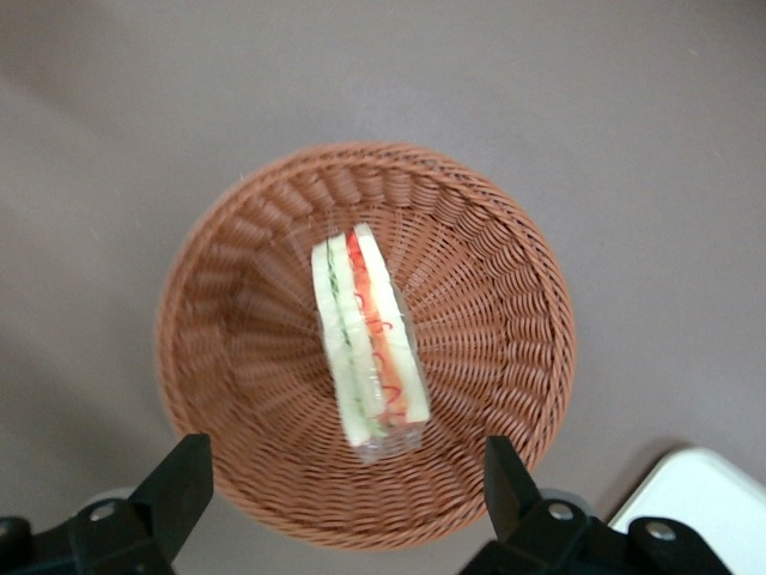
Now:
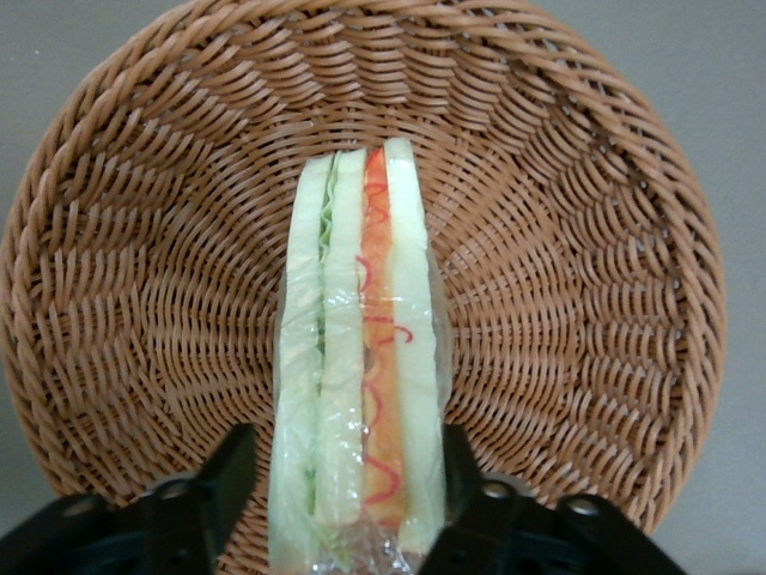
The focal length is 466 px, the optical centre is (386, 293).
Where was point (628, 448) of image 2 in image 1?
[540, 367]
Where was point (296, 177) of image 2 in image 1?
[308, 258]
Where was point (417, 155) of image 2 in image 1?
[374, 229]
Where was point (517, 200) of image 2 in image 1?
[439, 240]
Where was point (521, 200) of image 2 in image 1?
[441, 239]
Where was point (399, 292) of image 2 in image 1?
[380, 306]
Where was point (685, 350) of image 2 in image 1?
[547, 301]
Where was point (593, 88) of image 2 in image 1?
[454, 177]
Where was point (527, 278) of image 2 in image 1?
[456, 283]
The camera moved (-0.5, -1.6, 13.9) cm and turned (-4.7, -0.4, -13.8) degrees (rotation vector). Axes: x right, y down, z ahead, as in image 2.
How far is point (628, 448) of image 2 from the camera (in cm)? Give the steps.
In image 1: (540, 367)
Lens distortion: small
Without the rotation = (540, 367) rotated by (4.7, 0.4, 13.8) degrees = (524, 363)
Parallax in x = 524 - 628 = -104 px
Pixels from centre = 524 - 386 = 138 px
Depth = (focal length * move right - pixels from centre * move ahead) / parallax = (466 * (-0.5) - 138 * 13.9) / (-104) = (-233 - 1918.2) / (-104) = -2151.2 / (-104) = 20.7 cm
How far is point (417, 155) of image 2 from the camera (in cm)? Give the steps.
In image 1: (374, 229)
Lens distortion: small
Without the rotation = (374, 229) rotated by (4.7, 0.4, 13.8) degrees = (398, 189)
Parallax in y = 189 - 155 = 34 px
Pixels from centre = 189 - 293 = -104 px
Depth = (focal length * move down - pixels from centre * move ahead) / parallax = (466 * (-1.6) - (-104) * 13.9) / 34 = (-745.6 - (-1445.6)) / 34 = 700 / 34 = 20.6 cm
